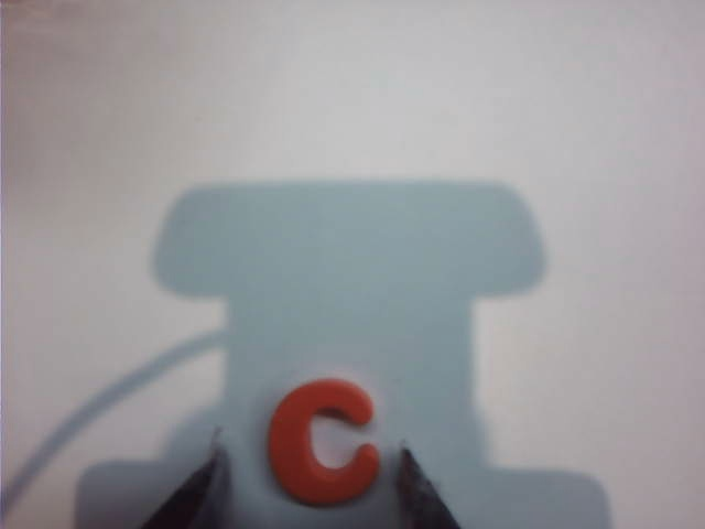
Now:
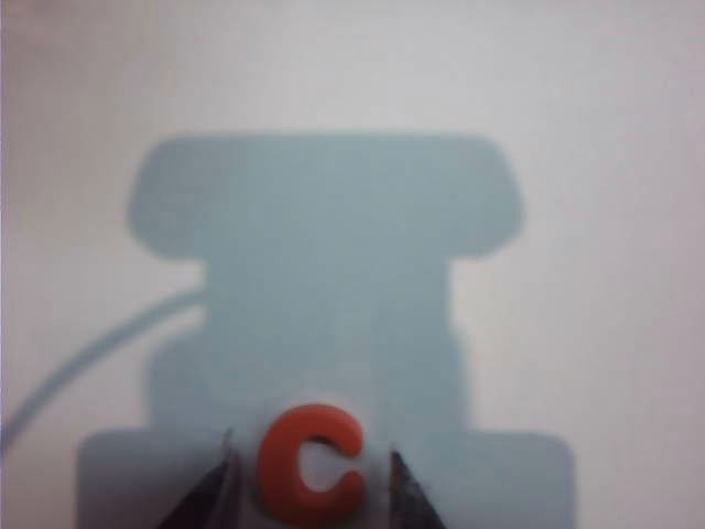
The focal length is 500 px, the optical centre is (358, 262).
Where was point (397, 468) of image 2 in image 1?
on the gripper
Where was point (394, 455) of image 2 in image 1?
on the gripper
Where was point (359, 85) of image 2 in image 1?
[360, 33]
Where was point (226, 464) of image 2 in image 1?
on the gripper
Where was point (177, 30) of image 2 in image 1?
out of view
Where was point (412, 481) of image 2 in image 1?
on the gripper
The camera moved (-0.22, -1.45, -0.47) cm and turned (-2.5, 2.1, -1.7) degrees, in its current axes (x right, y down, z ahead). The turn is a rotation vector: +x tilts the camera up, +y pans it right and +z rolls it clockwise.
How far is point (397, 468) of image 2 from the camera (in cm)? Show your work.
Same point in image 1: it moves with the camera, so can't triangulate
Estimated depth ≈ 9.3 cm
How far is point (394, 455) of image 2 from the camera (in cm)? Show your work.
Same point in image 1: it moves with the camera, so can't triangulate
Estimated depth ≈ 10.3 cm
